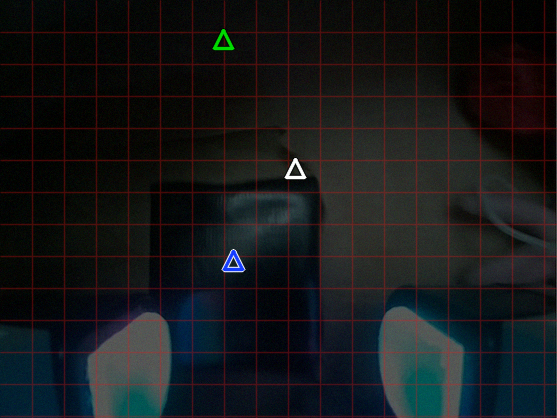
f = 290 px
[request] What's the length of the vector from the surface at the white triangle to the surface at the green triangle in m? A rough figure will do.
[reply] Roughly 0.05 m.
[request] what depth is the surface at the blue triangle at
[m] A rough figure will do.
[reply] Roughly 0.07 m.
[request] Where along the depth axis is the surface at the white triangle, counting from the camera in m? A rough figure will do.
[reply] Roughly 0.10 m.
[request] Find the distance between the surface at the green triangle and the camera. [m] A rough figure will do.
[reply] Roughly 0.09 m.
